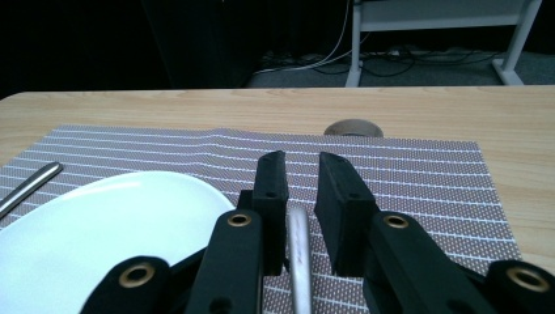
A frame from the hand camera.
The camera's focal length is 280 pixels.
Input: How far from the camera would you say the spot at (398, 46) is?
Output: 175.5 centimeters
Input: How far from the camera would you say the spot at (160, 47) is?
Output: 127.0 centimeters
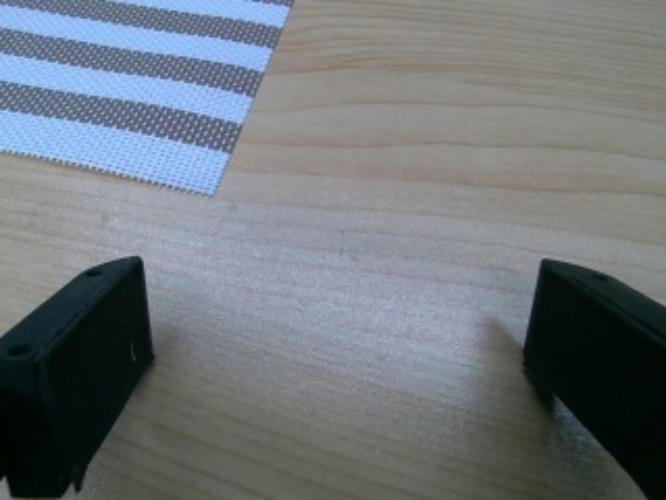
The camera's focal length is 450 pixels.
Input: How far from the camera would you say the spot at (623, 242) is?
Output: 12.3 centimeters
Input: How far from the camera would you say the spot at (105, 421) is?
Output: 7.0 centimeters
